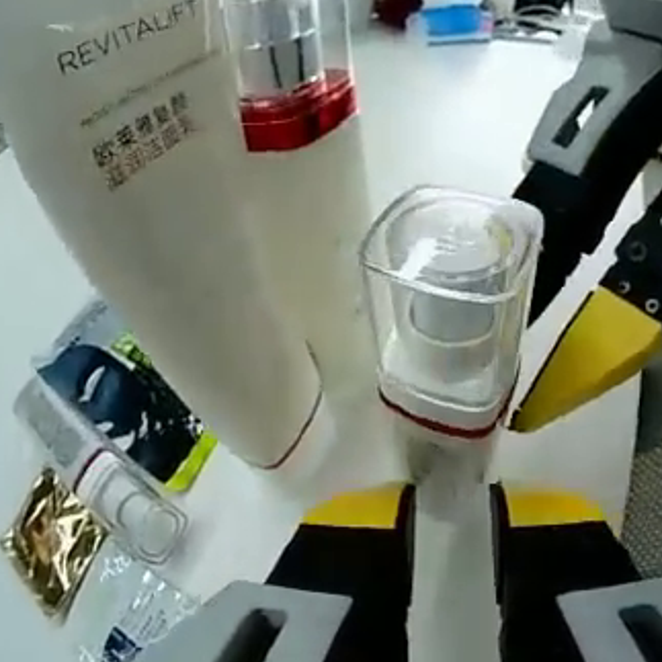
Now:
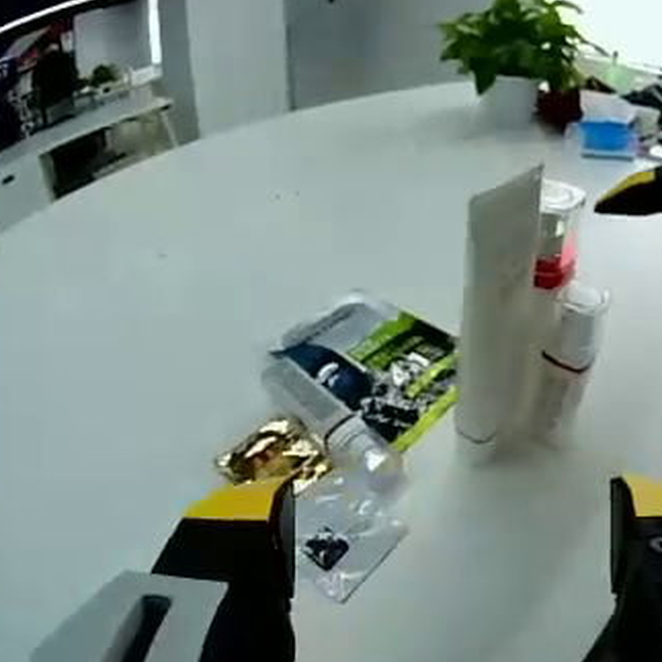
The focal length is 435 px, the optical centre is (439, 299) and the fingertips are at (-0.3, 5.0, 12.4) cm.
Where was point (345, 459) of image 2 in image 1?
[105, 519]
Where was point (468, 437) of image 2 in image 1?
[257, 465]
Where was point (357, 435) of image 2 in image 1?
[109, 481]
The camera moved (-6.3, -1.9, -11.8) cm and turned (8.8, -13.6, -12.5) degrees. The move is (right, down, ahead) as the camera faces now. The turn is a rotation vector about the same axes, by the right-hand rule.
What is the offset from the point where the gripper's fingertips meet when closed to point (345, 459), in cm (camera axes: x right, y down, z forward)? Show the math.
In image 1: (105, 519)
Lens distortion: too large to triangulate
Estimated depth ≈ 25.4 cm
Right of the camera ≈ -5.9 cm
Down from the camera ≈ 10.0 cm
From the fingertips = (right, down, depth) - fingertips = (-5.9, 10.0, 25.4) - (-0.3, 5.0, 12.4) = (-5.6, 5.0, 13.0) cm
Between the fingers? no
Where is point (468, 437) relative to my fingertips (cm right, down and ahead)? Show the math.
In image 1: (257, 465)
Lens distortion: too large to triangulate
Estimated depth ≈ 24.9 cm
Right of the camera ≈ 1.7 cm
Down from the camera ≈ 8.2 cm
From the fingertips = (right, down, depth) - fingertips = (1.7, 8.2, 24.9) - (-0.3, 5.0, 12.4) = (2.0, 3.2, 12.5) cm
Between the fingers? no
